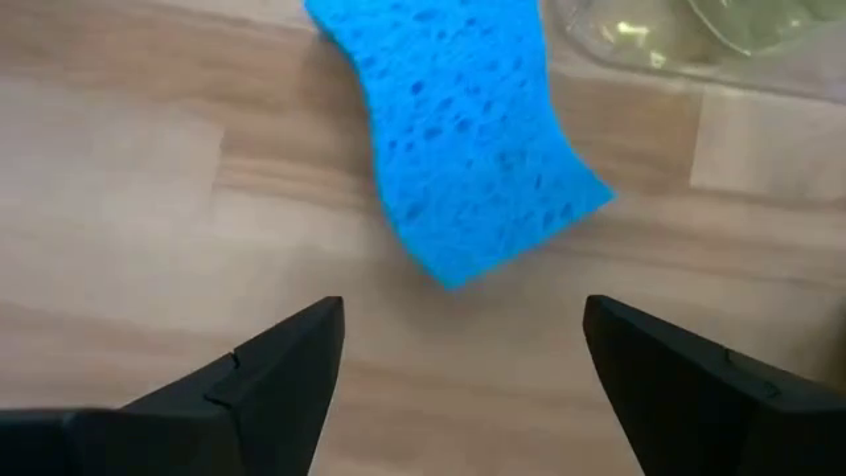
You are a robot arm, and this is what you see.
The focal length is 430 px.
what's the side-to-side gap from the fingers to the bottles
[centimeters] 8.4 centimetres to the right.
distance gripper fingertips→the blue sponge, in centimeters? Approximately 6.3 centimetres.
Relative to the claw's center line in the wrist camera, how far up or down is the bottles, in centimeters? 7.2 centimetres up.
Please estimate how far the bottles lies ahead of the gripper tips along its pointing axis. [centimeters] Approximately 7.8 centimetres.
